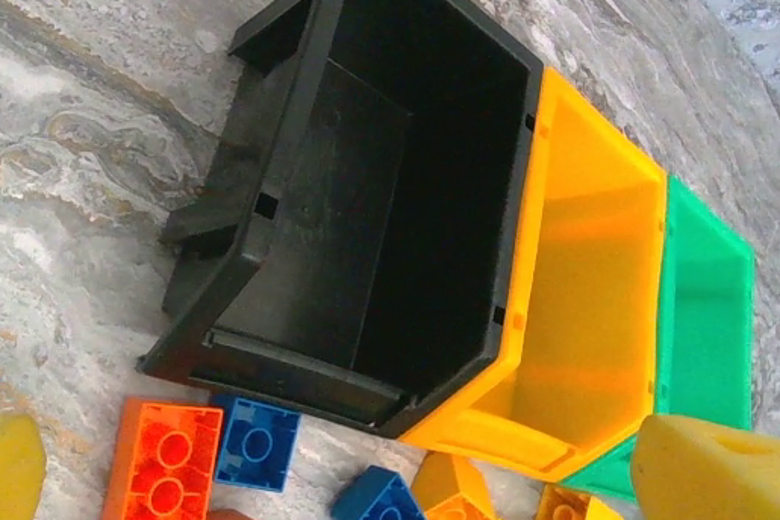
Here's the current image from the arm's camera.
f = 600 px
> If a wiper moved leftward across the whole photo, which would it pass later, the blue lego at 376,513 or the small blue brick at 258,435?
The small blue brick.
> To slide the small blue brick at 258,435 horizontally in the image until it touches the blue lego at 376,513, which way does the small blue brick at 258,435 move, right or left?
Right.
